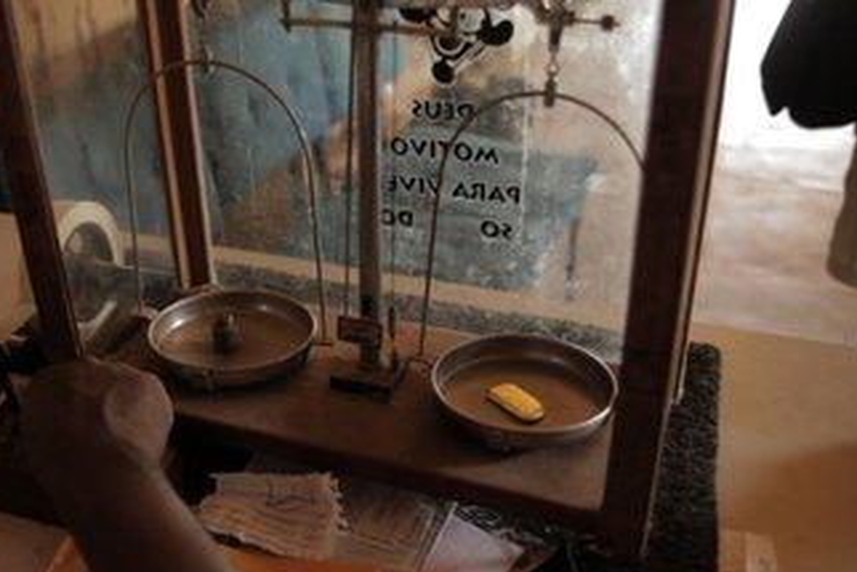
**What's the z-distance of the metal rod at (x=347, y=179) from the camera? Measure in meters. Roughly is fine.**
0.96 m.

